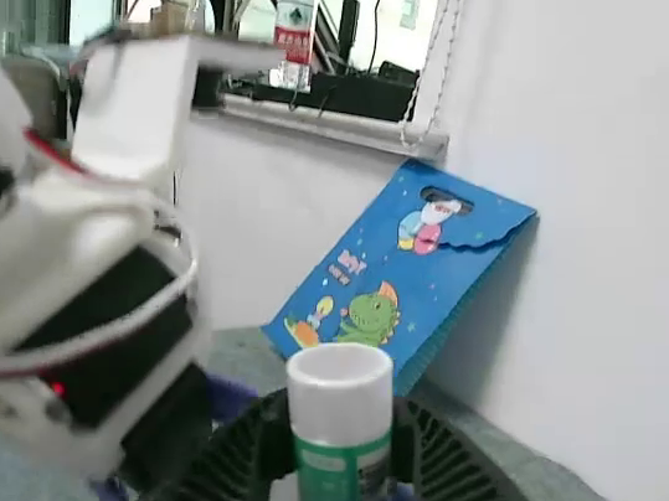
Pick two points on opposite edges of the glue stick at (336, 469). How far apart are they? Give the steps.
Physical size ≈ 1.8 cm
Opposite edges: (298, 469), (389, 469)
Size in pixels = 389 - 298 = 91 px
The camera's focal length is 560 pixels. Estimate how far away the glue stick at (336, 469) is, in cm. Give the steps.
Depth = focal length * physical size / size in pixels = 560 * 1.8 / 91 = 11.1 cm
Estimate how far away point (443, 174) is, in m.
0.586
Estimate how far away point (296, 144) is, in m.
0.792
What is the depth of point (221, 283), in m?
0.976
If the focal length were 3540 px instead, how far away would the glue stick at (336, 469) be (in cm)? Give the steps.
Depth = focal length * physical size / size in pixels = 3540 * 1.8 / 91 = 70.0 cm
